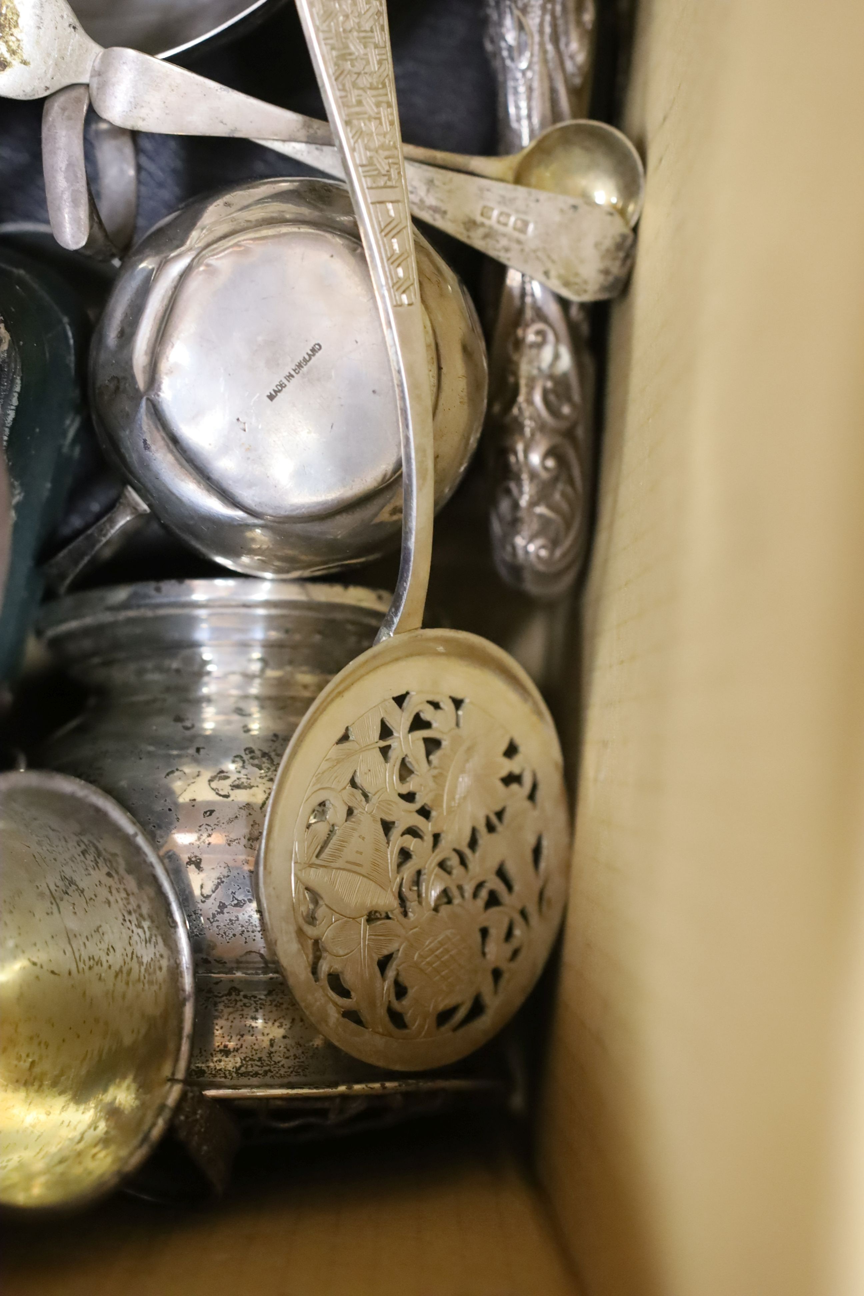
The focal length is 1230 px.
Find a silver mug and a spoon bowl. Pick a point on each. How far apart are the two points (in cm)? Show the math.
Silver mug: pixel (211, 804), depth ≈ 21.2 cm
Spoon bowl: pixel (586, 166), depth ≈ 22.3 cm
Gap across the image ≈ 13.2 cm
Depth gap = 22.3 - 21.2 = 1.1 cm
Distance = √(gap across the image² + depth gap²) = √(13.2² + 1.1²) = 13.2 cm
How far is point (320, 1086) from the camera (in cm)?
20.8
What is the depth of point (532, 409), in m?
0.234
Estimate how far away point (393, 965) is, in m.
0.210
